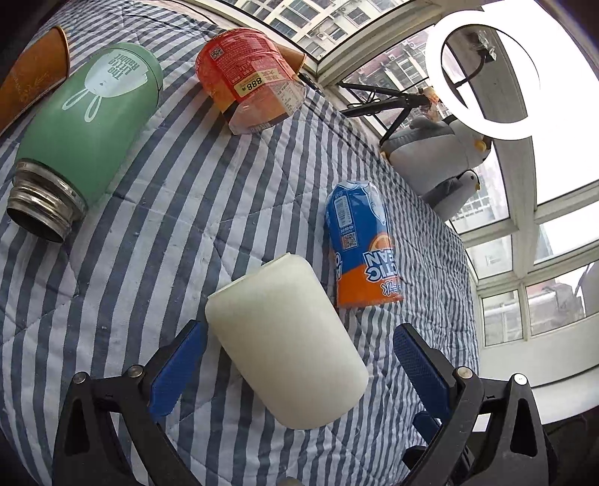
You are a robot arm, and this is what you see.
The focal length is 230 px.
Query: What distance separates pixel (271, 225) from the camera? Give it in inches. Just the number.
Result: 8.2
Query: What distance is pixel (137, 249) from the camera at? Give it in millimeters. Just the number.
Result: 124
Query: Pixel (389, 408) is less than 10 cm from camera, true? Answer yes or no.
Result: No.
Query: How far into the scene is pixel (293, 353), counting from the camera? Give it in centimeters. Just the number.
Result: 11.1
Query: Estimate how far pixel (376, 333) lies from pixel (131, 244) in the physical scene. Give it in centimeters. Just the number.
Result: 27.4
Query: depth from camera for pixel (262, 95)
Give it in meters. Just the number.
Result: 0.153
